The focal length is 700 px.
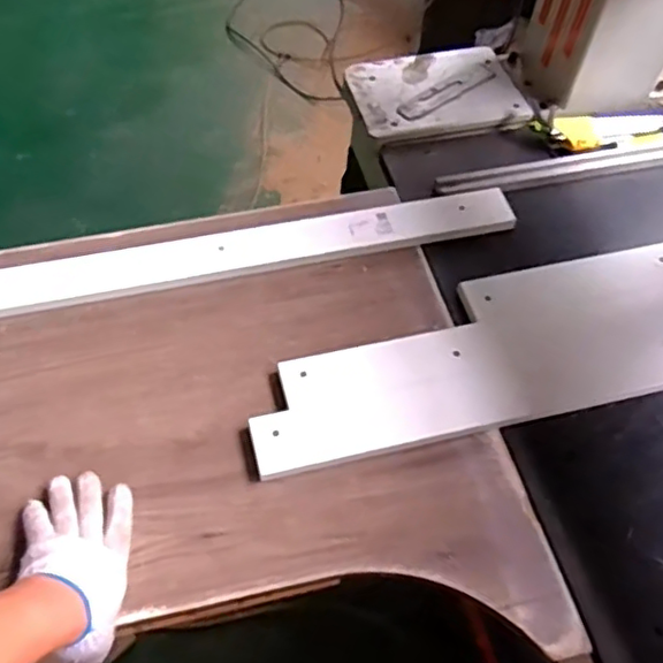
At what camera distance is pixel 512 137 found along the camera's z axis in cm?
104.5

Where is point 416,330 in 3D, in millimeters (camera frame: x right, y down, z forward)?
(99, -1, 831)

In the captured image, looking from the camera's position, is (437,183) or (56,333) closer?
(56,333)

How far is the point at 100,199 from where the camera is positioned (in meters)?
2.08

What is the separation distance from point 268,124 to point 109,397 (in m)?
1.62

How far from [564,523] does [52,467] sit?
525mm

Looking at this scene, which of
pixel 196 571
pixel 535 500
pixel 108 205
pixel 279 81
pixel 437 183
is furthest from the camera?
pixel 279 81

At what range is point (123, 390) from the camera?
0.76 metres

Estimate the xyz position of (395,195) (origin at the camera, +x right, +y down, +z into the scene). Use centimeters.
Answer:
(8.6, -18.6, 95.2)

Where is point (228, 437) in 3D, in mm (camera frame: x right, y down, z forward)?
(-110, 113, 740)

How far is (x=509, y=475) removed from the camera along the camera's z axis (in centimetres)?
73.9

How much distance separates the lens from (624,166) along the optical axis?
1.03m

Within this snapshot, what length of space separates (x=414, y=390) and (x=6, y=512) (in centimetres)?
44.2

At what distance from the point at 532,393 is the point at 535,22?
0.63m

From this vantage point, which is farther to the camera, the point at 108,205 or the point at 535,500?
the point at 108,205

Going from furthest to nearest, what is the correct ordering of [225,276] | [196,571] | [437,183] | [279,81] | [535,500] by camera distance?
[279,81], [437,183], [225,276], [535,500], [196,571]

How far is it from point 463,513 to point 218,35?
2240mm

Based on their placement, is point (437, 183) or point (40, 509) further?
point (437, 183)

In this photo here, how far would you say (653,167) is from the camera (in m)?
1.03

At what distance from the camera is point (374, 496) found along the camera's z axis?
0.72 metres

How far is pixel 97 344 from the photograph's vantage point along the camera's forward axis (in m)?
0.79

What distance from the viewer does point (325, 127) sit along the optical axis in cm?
222.0

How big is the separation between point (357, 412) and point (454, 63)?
25.56 inches
